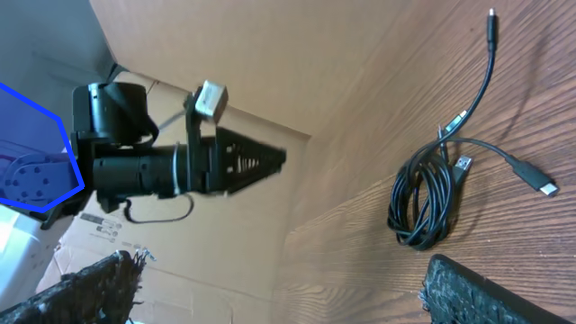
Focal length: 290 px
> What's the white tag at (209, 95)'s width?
33 mm
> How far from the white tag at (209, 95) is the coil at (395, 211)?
265 mm
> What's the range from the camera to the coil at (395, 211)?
364 mm
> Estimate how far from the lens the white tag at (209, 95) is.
335 mm
